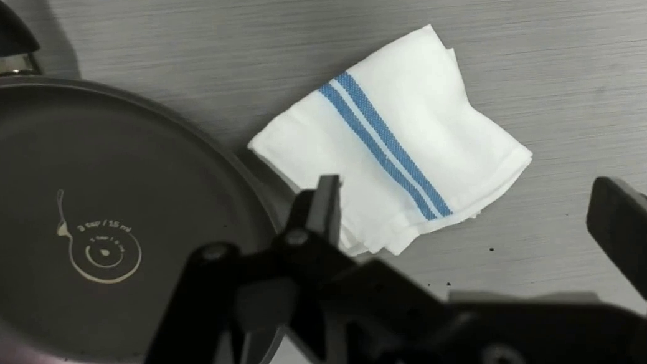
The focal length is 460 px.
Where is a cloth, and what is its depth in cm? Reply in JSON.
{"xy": [389, 129], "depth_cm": 36.2}
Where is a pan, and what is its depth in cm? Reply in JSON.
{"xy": [112, 188], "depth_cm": 36.8}
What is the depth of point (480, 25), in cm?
35.7
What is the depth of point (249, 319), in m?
0.11
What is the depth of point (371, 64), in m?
0.34
